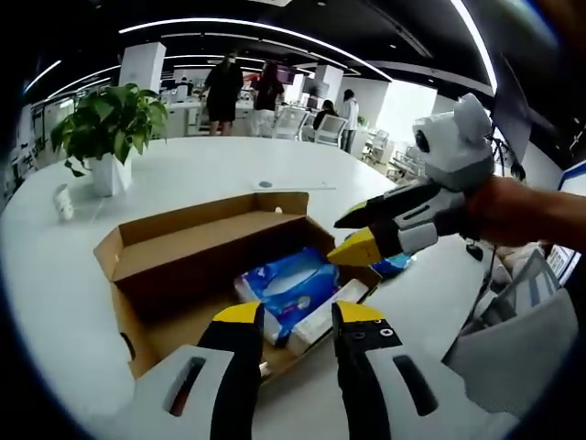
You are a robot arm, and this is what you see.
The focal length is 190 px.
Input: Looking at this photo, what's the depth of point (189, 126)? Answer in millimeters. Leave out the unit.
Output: 2608
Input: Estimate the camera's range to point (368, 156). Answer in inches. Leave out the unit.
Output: 169.7
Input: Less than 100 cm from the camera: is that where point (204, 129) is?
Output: No
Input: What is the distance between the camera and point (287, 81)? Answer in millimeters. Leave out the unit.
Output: 2796
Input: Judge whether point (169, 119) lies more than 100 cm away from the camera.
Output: Yes
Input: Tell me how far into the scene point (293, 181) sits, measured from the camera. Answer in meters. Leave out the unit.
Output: 0.622
